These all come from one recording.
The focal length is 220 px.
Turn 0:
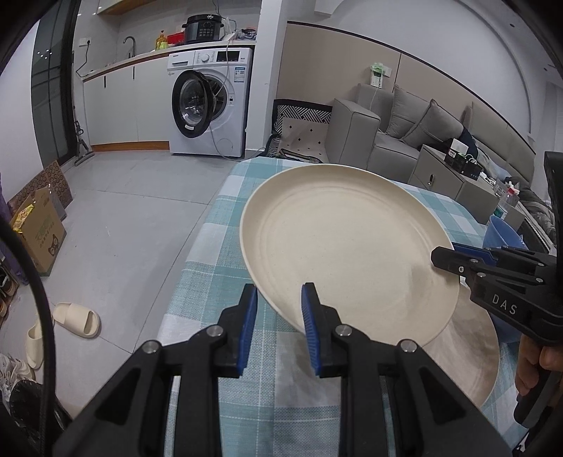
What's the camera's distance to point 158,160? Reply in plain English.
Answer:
Roughly 144.6cm.
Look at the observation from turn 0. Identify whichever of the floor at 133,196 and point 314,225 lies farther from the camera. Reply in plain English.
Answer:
The floor at 133,196 is farther.
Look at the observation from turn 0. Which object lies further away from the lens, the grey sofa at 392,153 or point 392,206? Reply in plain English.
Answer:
That would be the grey sofa at 392,153.
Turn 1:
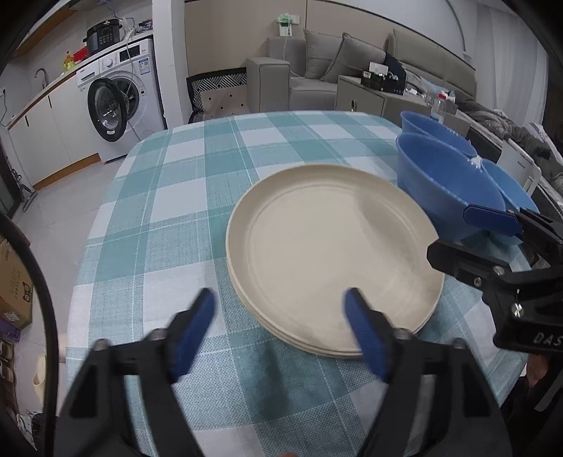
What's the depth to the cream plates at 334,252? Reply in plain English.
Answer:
20.1cm or so.
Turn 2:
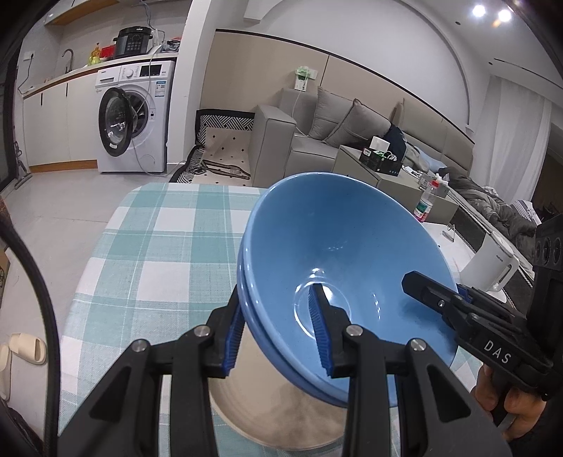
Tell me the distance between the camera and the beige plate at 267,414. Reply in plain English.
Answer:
15.9cm.
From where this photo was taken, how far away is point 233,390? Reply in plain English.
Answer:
17.3cm from the camera.
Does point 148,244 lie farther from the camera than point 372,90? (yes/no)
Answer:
No.
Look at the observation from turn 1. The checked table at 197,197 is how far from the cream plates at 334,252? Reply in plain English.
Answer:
Around 18.2cm.
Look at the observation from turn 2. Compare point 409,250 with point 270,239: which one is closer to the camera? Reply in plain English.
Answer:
Closer: point 270,239
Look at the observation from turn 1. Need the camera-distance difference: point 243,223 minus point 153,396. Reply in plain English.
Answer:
by 15.8cm
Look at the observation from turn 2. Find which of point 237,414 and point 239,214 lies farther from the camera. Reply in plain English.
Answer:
That's point 239,214.
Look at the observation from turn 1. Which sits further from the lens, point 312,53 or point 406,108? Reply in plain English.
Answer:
Farther: point 312,53
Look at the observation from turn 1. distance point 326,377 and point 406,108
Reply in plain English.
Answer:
97.0cm
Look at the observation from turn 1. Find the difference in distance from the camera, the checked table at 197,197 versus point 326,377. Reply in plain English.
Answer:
About 13.0cm further away.
